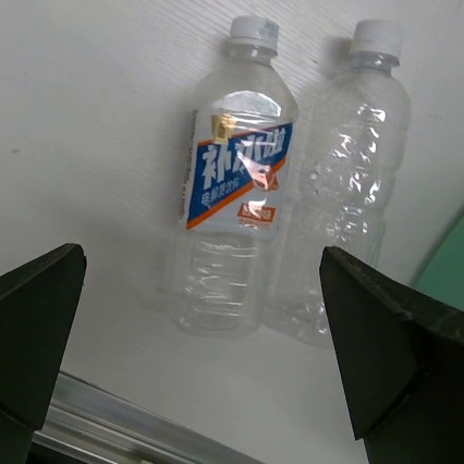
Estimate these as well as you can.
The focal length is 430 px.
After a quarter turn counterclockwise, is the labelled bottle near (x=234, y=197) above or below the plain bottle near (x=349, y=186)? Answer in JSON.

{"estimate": "below"}

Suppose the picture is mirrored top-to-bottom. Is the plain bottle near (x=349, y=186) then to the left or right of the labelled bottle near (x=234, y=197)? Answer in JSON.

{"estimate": "right"}

